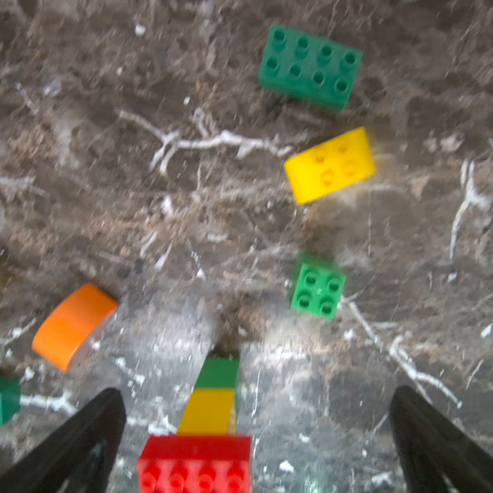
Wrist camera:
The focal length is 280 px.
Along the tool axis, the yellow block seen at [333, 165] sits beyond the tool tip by 13.5 cm.
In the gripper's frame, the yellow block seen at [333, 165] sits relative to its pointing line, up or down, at 4.8 cm up.
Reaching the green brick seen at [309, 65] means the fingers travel 3.3 cm right, 10.5 cm up and 15.2 cm forward.
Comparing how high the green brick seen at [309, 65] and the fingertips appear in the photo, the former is higher.
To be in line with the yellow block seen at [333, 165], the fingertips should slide 5.2 cm right.
